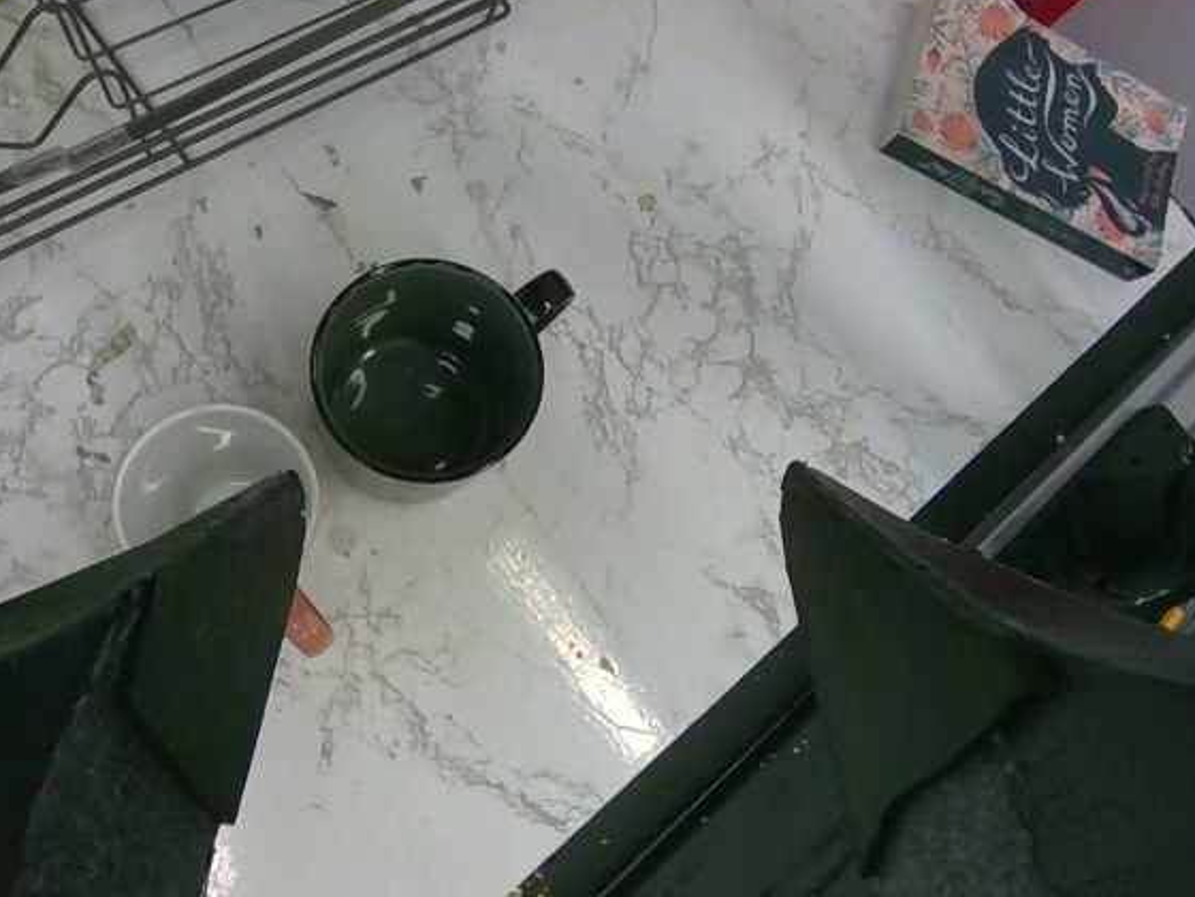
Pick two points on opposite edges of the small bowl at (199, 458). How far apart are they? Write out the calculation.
True size ≈ 6.5 cm
Edges: (116, 480), (312, 468)
Apparent size = √((312 - 116)² + (480 - 468)²) = 196 px
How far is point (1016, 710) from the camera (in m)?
0.07
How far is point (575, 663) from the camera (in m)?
0.39
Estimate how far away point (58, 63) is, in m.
0.41
